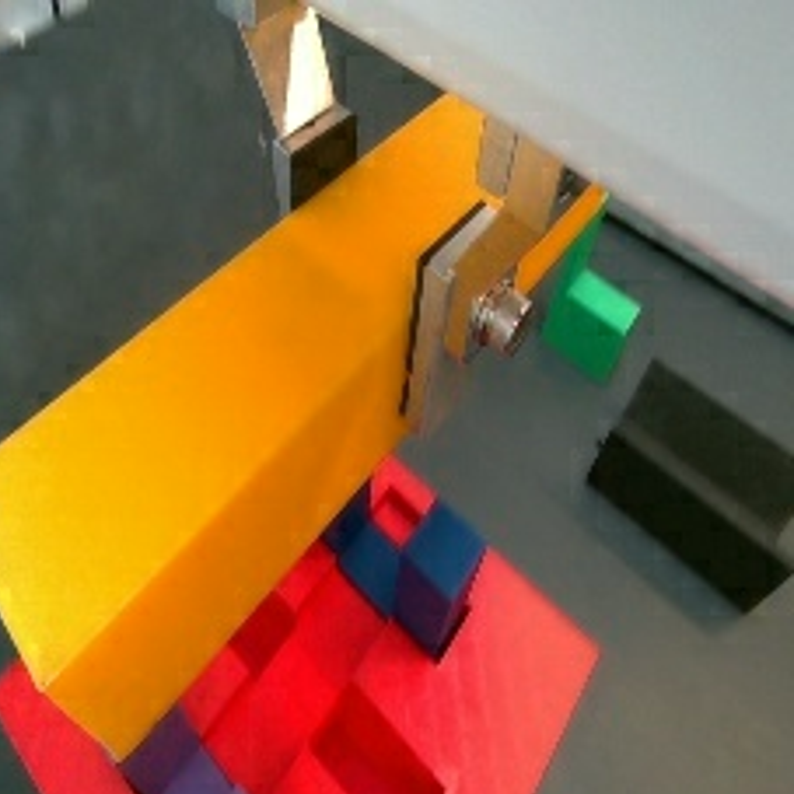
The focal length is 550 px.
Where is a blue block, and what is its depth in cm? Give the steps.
Pixel: (442, 561)
Edge pixels: (401, 568), (467, 591)
Apparent size = sqrt((467 - 401)**2 + (591 - 568)**2) = 70 px
Physical size ~ 3.2 cm
Depth = focal length * physical size / apparent size = 550 * 3.2 / 70 = 25.1 cm
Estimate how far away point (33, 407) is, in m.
0.375
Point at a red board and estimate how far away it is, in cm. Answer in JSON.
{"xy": [383, 767], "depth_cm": 31.0}
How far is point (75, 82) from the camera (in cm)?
38.6
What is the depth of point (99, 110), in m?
0.396
